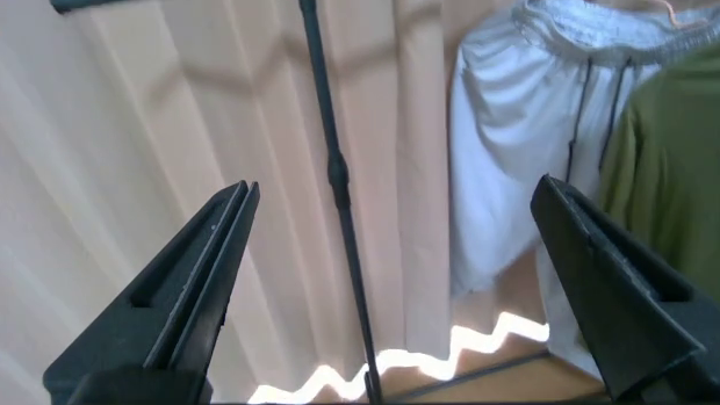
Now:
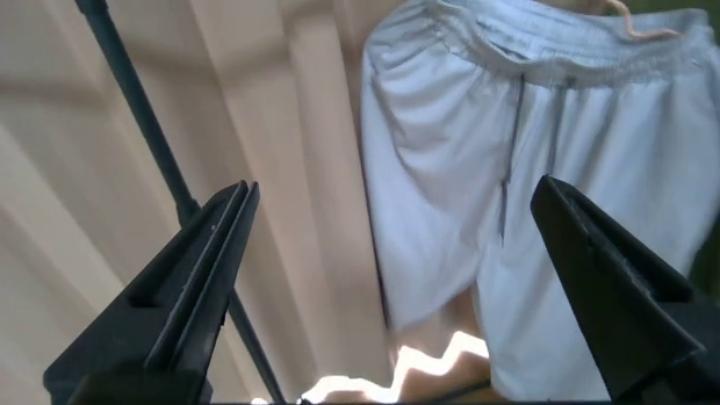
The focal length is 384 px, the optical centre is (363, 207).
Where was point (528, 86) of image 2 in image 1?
[594, 68]
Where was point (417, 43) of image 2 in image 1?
[505, 40]
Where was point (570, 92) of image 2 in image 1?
[627, 69]
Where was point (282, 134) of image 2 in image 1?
[383, 117]
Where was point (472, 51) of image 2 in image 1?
[549, 43]
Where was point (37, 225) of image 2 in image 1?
[192, 187]
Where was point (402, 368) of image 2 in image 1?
[456, 344]
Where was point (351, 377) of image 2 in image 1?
[410, 352]
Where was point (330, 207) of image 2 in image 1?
[417, 178]
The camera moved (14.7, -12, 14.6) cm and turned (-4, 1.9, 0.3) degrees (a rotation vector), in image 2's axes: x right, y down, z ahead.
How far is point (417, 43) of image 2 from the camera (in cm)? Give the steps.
Same point in image 1: (505, 40)
Lens distortion: small
With the camera's turn undone = (505, 40) rotated by (4, -1.9, -0.3) degrees = (494, 9)
Shift in x = 494 - 417 = 77 px
Pixels from centre = 494 - 363 = 131 px
Depth = (focal length * move right - pixels from centre * move ahead) / shift = (384 * 14.7 - 131 * 14.6) / 77 = (5644.8 - 1912.6) / 77 = 3732.2 / 77 = 48.5 cm
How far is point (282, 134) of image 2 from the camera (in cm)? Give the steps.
Same point in image 1: (383, 117)
Lens distortion: small
With the camera's turn undone = (383, 117) rotated by (4, -1.9, -0.3) degrees = (370, 88)
Shift in x = 370 - 282 = 88 px
Pixels from centre = 370 - 363 = 7 px
Depth = (focal length * move right - pixels from centre * move ahead) / shift = (384 * 14.7 - 7 * 14.6) / 88 = (5644.8 - 102.2) / 88 = 5542.6 / 88 = 63.0 cm
